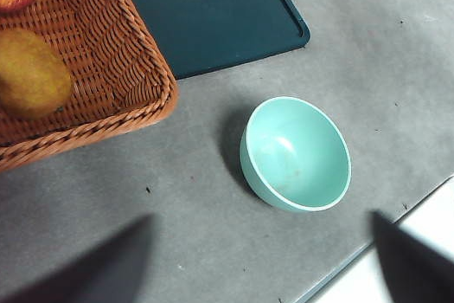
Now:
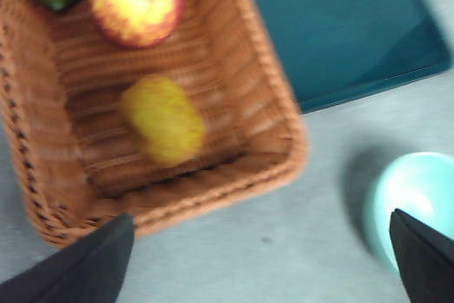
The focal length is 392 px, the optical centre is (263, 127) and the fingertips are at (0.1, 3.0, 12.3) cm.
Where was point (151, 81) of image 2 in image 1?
[13, 32]
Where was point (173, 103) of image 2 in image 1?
[37, 51]
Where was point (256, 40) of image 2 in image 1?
[120, 0]
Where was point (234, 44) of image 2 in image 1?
[100, 9]
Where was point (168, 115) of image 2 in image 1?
[31, 61]
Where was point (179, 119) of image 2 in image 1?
[44, 65]
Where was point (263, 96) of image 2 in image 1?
[131, 52]
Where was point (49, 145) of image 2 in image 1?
out of view
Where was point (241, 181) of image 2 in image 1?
[113, 118]
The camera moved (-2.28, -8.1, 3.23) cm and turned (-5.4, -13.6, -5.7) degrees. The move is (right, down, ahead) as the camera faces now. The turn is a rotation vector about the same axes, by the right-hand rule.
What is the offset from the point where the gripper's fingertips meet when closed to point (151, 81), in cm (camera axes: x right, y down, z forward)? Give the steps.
Same point in image 1: (13, 32)
Lens distortion: small
With the camera's turn undone = (13, 32) rotated by (5.4, 13.6, 5.7) degrees = (135, -14)
Disparity in y = -14 - 81 = -95 px
Pixels from centre = -14 - 127 = -141 px
Depth = (focal length · move down - pixels from centre · move ahead) / disparity = (392 · (-8.1) - (-141) · 3.23) / (-95) = (-3175.2 - (-455.43)) / (-95) = -2719.77 / (-95) = 28.6 cm
Right of the camera = (x - centre x) · depth / focal length = (151 - 263) · 28.6 / 392 = -8.2 cm
Down from the camera = (y - centre y) · depth / focal length = (81 - 127) · 28.6 / 392 = -3.4 cm
Offset = (right, down, depth) - fingertips = (-8.2, -3.4, 28.6) - (0.1, 3.0, 12.3) = (-8.3, -6.4, 16.3) cm
Between the fingers? no
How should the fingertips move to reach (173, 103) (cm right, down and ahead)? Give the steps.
Same point in image 1: (37, 51)
Lens distortion: small
With the camera's turn undone = (37, 51) rotated by (5.4, 13.6, 5.7) degrees = (154, 5)
Disparity in y = 5 - 103 = -98 px
Pixels from centre = 5 - 127 = -122 px
Depth = (focal length · move down - pixels from centre · move ahead) / disparity = (392 · (-8.1) - (-122) · 3.23) / (-98) = (-3175.2 - (-394.06)) / (-98) = -2781.14 / (-98) = 28.4 cm
Right of the camera = (x - centre x) · depth / focal length = (173 - 263) · 28.4 / 392 = -6.5 cm
Down from the camera = (y - centre y) · depth / focal length = (103 - 127) · 28.4 / 392 = -1.7 cm
Offset = (right, down, depth) - fingertips = (-6.5, -1.7, 28.4) - (0.1, 3.0, 12.3) = (-6.6, -4.7, 16.1) cm
Between the fingers? no
